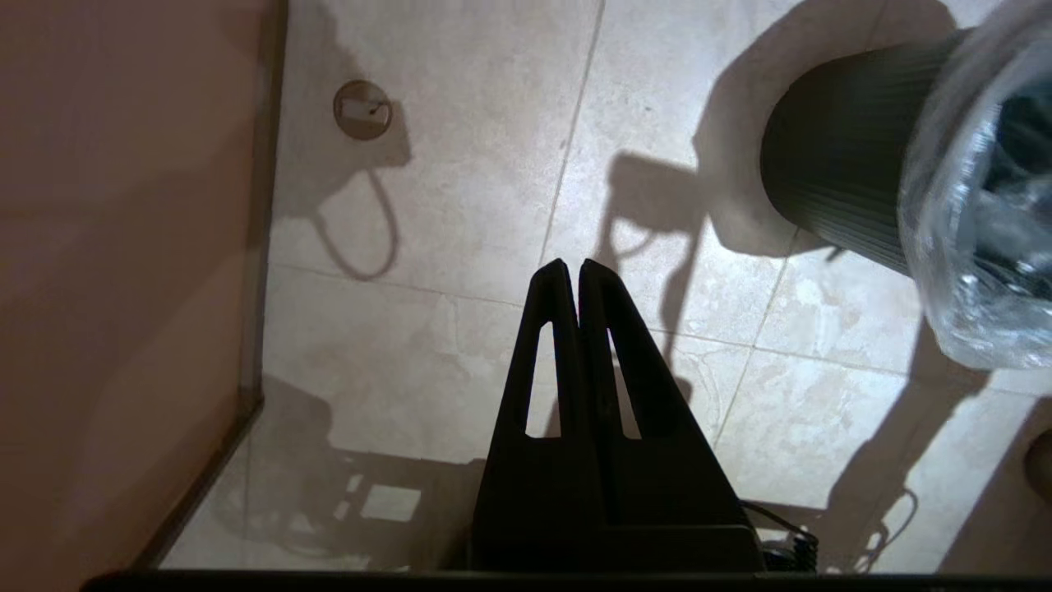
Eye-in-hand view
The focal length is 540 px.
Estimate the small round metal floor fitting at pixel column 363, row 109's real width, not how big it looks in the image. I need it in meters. Around 0.059 meters, I'd say.
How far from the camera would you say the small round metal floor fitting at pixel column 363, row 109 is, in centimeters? Roughly 55.6 centimeters from the viewpoint.
